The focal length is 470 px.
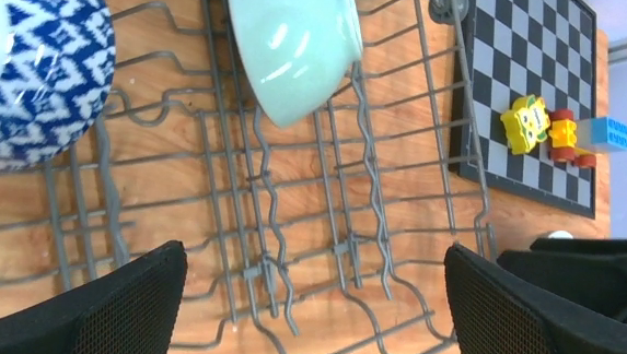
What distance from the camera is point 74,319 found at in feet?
0.270

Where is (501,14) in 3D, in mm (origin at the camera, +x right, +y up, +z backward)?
(219, 189, -552)

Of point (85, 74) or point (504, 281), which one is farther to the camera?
point (85, 74)

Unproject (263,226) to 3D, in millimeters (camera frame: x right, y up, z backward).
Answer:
(-37, -36, -345)

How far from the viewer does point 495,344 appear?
4.14 inches

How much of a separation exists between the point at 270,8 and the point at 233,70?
91 millimetres

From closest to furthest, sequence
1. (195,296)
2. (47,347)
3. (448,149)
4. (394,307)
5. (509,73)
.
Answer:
(47,347)
(195,296)
(394,307)
(448,149)
(509,73)

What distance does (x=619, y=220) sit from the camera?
0.773 meters

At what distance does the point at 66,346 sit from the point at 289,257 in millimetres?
293

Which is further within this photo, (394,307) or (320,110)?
(394,307)

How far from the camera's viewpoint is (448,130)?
502mm

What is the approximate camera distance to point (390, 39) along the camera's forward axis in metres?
0.423

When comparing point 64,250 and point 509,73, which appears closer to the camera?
point 64,250

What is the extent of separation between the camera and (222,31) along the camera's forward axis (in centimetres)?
34.7

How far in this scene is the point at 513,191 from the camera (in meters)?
0.540

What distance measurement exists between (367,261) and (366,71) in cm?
17.3

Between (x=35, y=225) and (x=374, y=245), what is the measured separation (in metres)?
0.267

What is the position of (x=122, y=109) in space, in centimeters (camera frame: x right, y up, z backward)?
(-12.2, 4.3, -30.1)

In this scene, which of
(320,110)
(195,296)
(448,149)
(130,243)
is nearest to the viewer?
(130,243)

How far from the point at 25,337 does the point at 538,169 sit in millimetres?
599

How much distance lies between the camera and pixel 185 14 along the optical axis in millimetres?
333

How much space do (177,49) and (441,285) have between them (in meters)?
0.334

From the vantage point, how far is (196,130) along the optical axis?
331mm
